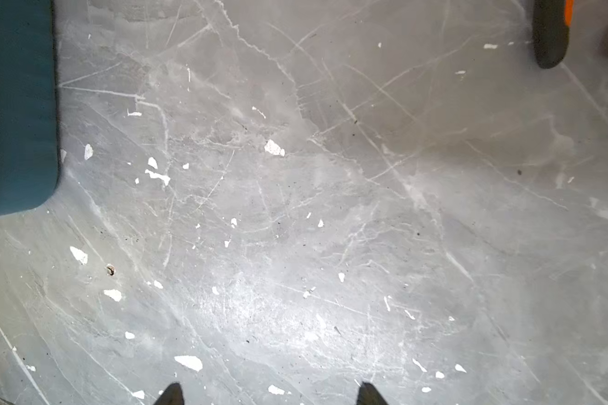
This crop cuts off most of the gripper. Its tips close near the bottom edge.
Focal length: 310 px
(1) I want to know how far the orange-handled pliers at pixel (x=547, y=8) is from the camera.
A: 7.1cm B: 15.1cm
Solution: B
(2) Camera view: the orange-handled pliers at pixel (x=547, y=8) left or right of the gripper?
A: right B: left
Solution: A
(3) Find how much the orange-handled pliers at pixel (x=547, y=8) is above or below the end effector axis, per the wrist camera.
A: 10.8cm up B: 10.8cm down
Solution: A
